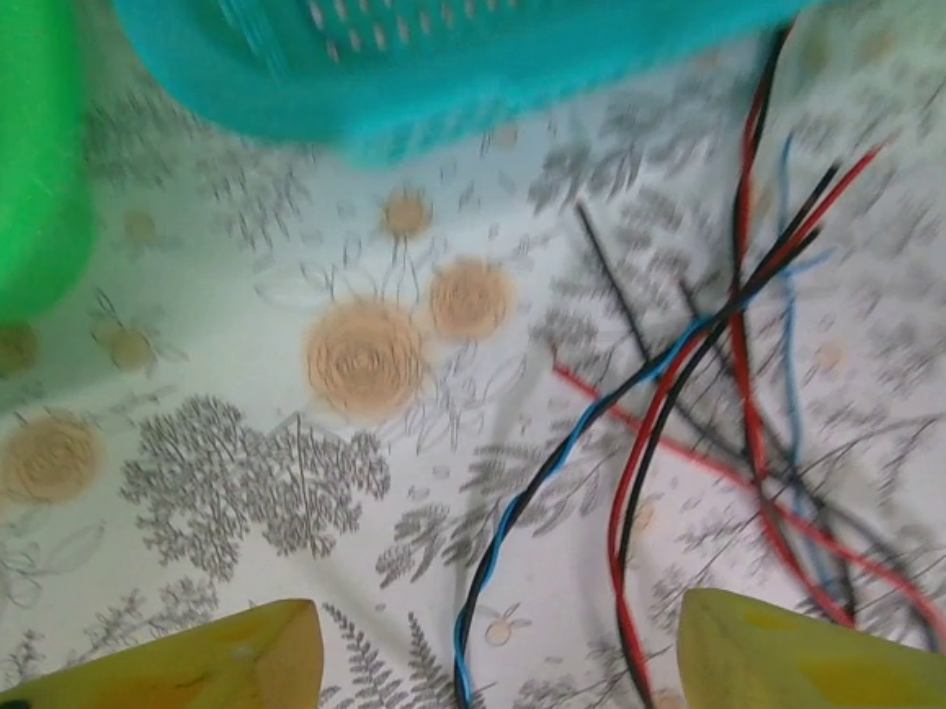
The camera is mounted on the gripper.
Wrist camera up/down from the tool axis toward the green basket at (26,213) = up
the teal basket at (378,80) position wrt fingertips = 2.3 centimetres left, 7.3 centimetres up, 6.7 centimetres forward
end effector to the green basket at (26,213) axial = 5.5 centimetres
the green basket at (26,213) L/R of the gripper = left
